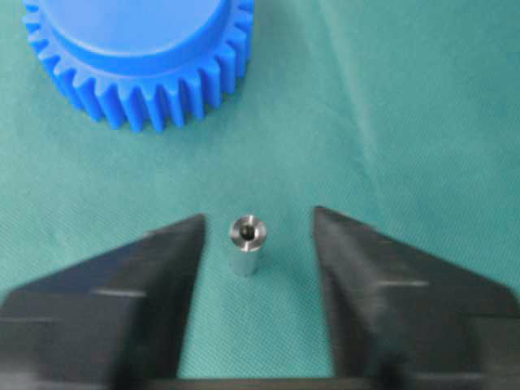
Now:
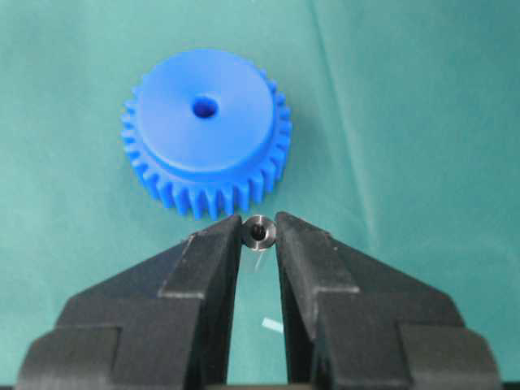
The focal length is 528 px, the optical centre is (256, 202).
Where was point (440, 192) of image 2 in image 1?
[450, 82]
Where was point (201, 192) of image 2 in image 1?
[135, 88]
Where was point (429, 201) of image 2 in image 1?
[436, 92]
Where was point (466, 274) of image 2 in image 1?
[490, 179]
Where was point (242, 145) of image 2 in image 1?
[185, 19]
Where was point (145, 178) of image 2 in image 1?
[57, 74]
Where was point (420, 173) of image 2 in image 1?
[422, 60]
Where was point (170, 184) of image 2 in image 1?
[91, 80]
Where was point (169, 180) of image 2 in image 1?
[90, 75]
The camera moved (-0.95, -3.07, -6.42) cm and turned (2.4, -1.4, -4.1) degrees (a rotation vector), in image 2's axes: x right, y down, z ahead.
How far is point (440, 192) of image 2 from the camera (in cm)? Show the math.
Same point in image 1: (450, 82)
Lens distortion: small
Corrected for the turn = (450, 82) rotated by (-2.4, 1.4, 4.1) degrees = (470, 119)
Parallax in y = 119 - 192 = -73 px
Pixels from centre = 119 - 202 = -83 px
Depth = (focal length * move down - pixels from centre * move ahead) / parallax = (528 * (-3.07) - (-83) * (-6.42)) / (-73) = (-1620.96 - 532.86) / (-73) = -2153.82 / (-73) = 29.5 cm
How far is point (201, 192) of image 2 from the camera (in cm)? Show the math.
Same point in image 1: (135, 88)
Lens distortion: small
Corrected for the turn = (135, 88) rotated by (-2.4, 1.4, 4.1) degrees = (157, 104)
Parallax in y = 104 - 192 = -88 px
Pixels from centre = 104 - 202 = -98 px
Depth = (focal length * move down - pixels from centre * move ahead) / parallax = (528 * (-3.07) - (-98) * (-6.42)) / (-88) = (-1620.96 - 629.16) / (-88) = -2250.12 / (-88) = 25.6 cm
